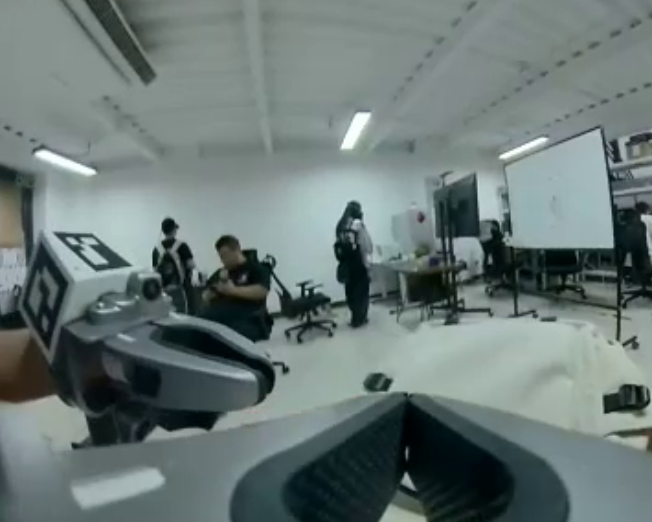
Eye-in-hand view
When pixel [382, 103] and pixel [557, 350] are compared by distance to the camera, the closer is pixel [557, 350].
When pixel [373, 351] and pixel [283, 252] are compared by distance to the camera, the closer is pixel [373, 351].
When pixel [539, 78] and pixel [607, 260] are compared by distance to the camera, the closer is pixel [539, 78].
Pixel [539, 78] and pixel [607, 260] sit about 3.28 meters from each other.
The camera is separated from pixel [404, 85] by 2.95 meters.
